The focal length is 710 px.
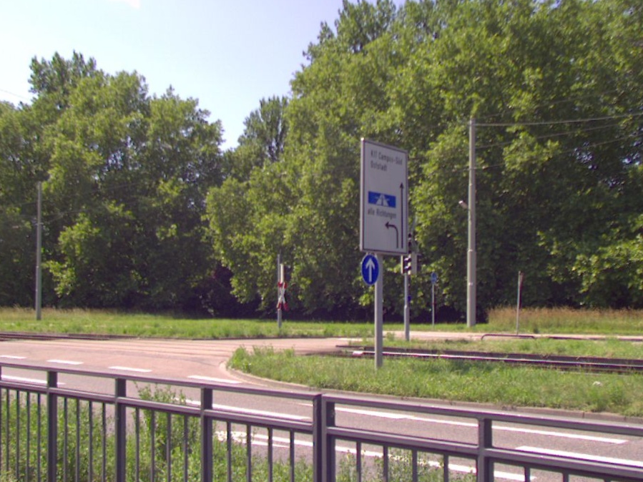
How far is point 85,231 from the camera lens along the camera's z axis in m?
60.0

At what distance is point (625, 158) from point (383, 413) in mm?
38962

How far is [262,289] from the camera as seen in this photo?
5763 cm

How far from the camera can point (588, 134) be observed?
44.9 m

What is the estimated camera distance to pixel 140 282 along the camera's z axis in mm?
63697

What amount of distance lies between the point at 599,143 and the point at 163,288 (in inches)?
1423

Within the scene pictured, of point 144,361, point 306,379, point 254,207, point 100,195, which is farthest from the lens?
point 100,195

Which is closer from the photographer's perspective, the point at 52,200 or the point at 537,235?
the point at 537,235

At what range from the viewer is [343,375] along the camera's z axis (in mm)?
13481

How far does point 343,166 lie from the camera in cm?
4847

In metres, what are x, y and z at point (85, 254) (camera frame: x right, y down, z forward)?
(-20.23, 1.08, 59.80)

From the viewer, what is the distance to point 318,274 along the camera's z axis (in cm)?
5252

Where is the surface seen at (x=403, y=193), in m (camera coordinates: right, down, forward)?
(1.61, -0.91, 14.54)

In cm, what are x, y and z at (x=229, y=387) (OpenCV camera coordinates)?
(-182, 280, 1372)

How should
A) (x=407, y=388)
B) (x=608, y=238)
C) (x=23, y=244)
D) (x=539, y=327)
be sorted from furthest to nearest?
(x=23, y=244) > (x=608, y=238) > (x=539, y=327) > (x=407, y=388)

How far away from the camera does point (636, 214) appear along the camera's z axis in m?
41.3

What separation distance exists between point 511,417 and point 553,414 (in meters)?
0.63

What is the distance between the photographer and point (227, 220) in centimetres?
5402

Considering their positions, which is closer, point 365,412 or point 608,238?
point 365,412

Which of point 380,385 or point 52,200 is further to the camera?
point 52,200

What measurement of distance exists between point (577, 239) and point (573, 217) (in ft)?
4.16

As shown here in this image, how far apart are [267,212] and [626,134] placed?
26.4m

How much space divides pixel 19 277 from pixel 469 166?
42920mm
